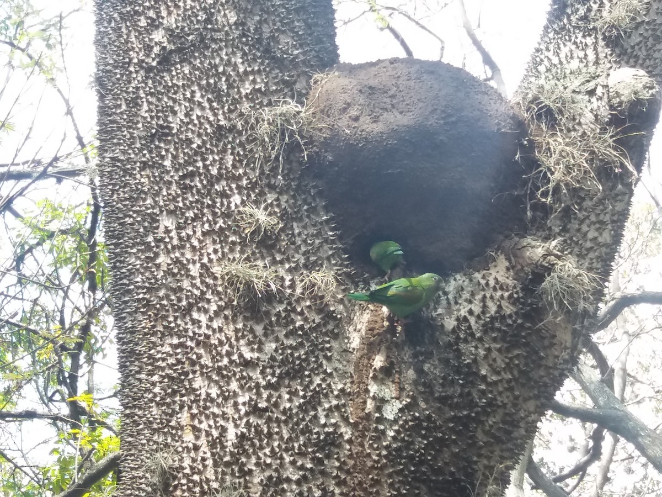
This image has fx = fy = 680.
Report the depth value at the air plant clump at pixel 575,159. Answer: Roughly 1.261m from the viewpoint.
